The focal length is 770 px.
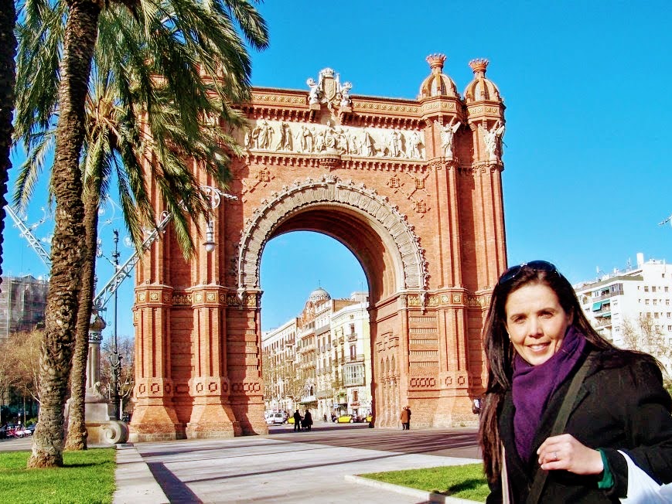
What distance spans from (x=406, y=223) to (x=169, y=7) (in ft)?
58.1

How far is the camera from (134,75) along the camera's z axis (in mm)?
17083

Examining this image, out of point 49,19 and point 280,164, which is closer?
point 49,19

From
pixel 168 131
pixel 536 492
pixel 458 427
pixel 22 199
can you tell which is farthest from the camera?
pixel 458 427

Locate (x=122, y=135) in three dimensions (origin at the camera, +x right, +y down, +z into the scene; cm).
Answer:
(-529, -289, 1902)

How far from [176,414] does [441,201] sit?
44.5ft

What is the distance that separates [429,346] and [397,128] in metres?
9.43

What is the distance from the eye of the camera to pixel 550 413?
8.38 ft

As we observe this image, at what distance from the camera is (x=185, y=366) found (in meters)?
28.8

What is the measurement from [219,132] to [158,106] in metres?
3.56

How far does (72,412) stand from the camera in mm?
18154

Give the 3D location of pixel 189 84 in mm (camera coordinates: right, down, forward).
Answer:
(-2844, -3259, 14919)

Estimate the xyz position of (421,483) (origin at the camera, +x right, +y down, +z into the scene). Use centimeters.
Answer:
(115, 311, 1028)

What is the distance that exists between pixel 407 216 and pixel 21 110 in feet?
59.8

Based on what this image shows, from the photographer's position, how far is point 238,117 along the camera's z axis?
2084cm

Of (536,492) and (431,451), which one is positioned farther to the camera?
(431,451)

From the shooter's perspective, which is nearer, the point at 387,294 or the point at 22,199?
the point at 22,199

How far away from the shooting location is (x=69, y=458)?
50.9ft

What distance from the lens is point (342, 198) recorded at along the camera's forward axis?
103ft

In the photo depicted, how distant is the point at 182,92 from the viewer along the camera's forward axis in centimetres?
1508

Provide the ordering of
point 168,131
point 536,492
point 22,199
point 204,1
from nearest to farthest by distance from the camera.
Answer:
1. point 536,492
2. point 204,1
3. point 168,131
4. point 22,199

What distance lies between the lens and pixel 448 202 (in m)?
31.9

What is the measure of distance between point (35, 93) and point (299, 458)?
32.4 feet
